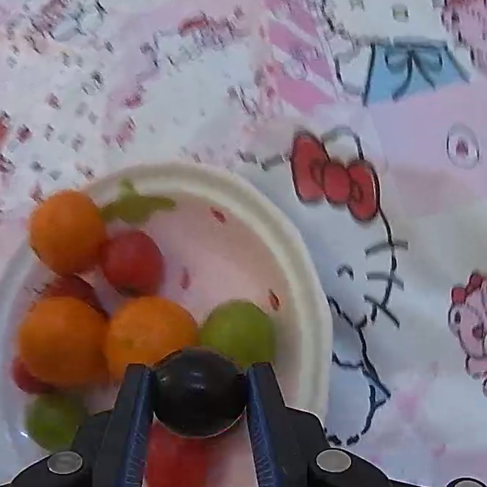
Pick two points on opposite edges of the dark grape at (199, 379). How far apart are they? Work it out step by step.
Physical size ≈ 2.5 cm
Edge pixels: (199, 347), (201, 437)
Size in pixels = √((201 - 199)² + (437 - 347)²) = 90 px
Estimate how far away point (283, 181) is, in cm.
19.6
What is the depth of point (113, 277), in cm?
21.5
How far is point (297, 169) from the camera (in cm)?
19.3
